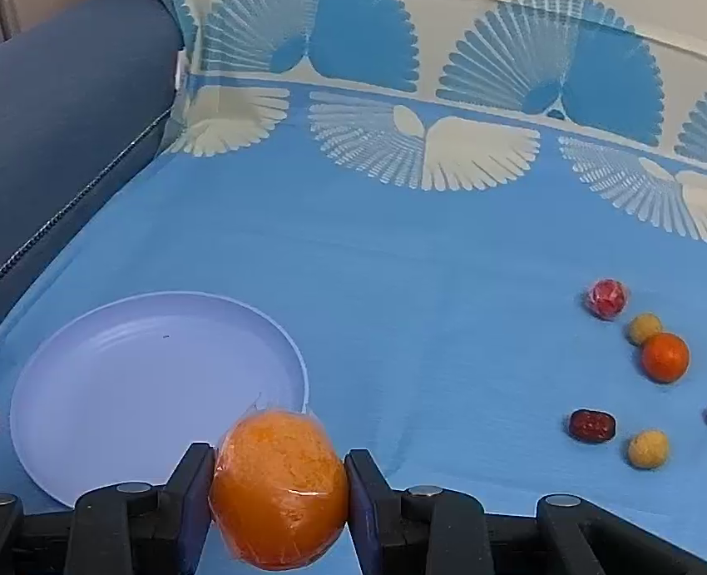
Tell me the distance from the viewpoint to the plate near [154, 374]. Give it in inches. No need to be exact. In this image, the depth of the plate near [154, 374] is roughly 17 in.
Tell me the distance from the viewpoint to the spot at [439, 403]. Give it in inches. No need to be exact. In this image, the depth of the spot at [439, 403] is roughly 16 in.
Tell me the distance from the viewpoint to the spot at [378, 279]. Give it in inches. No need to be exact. In this image, the depth of the spot at [378, 279] is roughly 20 in.
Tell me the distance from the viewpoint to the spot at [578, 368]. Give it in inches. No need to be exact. In this image, the depth of the spot at [578, 368] is roughly 17 in.
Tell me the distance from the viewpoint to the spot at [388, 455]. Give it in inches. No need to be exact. In this image, the depth of the spot at [388, 455] is roughly 15 in.
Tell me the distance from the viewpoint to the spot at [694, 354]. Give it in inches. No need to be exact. In this image, the depth of the spot at [694, 354] is roughly 18 in.
